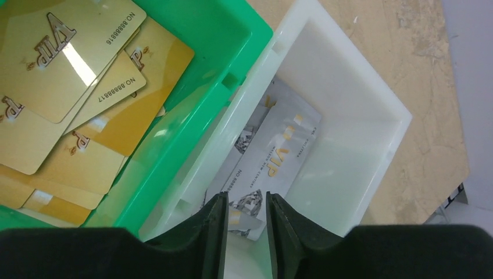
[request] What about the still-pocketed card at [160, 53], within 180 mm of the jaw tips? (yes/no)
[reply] Yes.
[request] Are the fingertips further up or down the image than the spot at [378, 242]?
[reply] Up.
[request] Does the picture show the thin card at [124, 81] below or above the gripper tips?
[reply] Above.
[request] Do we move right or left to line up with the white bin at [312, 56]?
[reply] Right.
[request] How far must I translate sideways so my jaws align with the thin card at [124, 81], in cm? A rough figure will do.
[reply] Left by 8 cm.
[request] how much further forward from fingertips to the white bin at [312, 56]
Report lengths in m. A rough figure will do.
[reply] 0.06 m.
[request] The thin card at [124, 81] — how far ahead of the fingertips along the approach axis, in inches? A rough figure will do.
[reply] 2 in.
